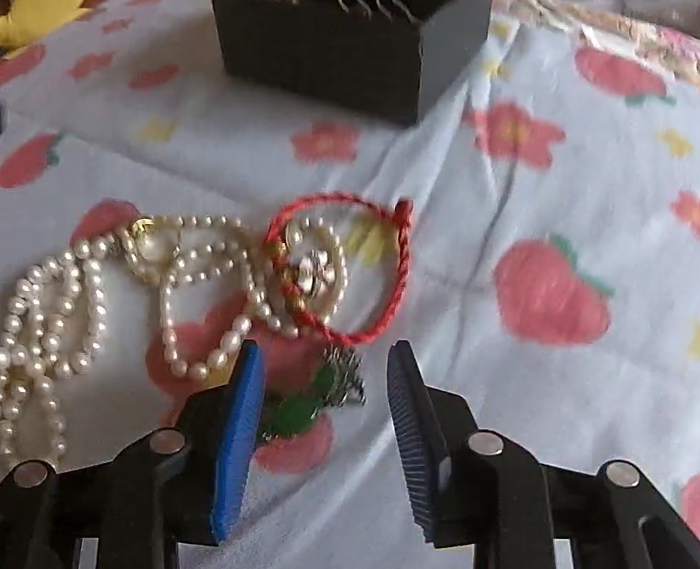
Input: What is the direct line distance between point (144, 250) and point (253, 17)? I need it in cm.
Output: 13.5
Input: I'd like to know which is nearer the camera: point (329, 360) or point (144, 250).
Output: point (329, 360)
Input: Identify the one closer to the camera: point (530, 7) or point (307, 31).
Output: point (307, 31)
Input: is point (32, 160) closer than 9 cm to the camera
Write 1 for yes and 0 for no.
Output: 0
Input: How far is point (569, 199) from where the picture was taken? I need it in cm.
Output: 19.1
